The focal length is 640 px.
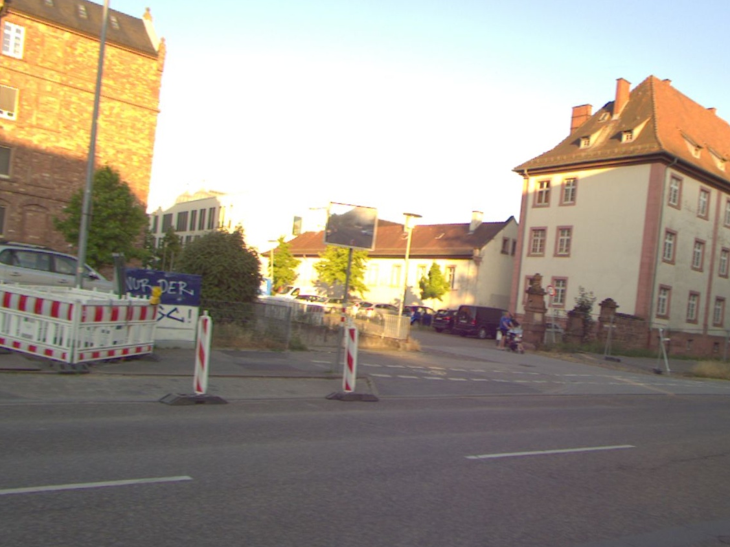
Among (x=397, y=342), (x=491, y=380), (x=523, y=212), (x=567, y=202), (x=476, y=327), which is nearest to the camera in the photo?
(x=491, y=380)

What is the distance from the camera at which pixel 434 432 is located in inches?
327

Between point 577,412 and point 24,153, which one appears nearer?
point 577,412

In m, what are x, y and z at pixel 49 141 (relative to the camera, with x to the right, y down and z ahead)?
(-21.36, -8.56, 47.27)

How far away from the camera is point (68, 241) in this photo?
40.7 m

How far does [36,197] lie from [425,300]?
2732 centimetres

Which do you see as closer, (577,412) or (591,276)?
(577,412)

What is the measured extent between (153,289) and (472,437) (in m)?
8.69

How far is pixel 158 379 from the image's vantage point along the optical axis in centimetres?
1097

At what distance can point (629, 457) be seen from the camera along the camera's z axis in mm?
7510

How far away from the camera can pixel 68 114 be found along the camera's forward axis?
4789 centimetres

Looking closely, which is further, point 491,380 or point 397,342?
point 397,342

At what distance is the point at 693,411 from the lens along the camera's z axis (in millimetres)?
13227

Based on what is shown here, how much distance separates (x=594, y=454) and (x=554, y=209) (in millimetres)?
37260

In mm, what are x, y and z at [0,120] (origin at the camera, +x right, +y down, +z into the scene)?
(-23628, -9522, 45733)

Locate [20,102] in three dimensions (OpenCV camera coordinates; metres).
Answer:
(-22.70, -10.81, 46.42)

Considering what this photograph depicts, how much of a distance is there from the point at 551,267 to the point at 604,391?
27.7 meters

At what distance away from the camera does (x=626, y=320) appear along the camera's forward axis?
3485cm

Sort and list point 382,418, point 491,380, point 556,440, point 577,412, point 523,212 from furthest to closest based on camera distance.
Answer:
point 523,212, point 491,380, point 577,412, point 382,418, point 556,440

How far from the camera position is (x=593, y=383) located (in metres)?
17.3

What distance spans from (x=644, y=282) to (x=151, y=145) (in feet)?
121

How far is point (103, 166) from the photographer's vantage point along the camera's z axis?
49.2 m

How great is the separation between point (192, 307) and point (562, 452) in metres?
9.69
